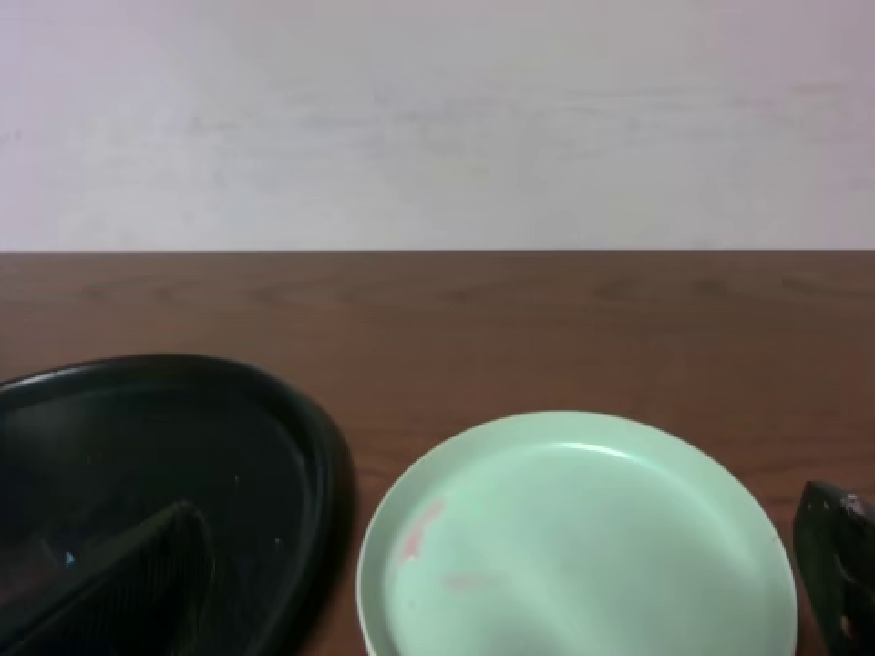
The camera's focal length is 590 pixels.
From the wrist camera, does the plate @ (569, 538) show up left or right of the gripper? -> right
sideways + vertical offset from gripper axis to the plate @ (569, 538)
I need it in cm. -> right: 4.1 cm, down: 14.6 cm
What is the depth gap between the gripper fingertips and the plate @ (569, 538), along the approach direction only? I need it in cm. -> 15.0 cm
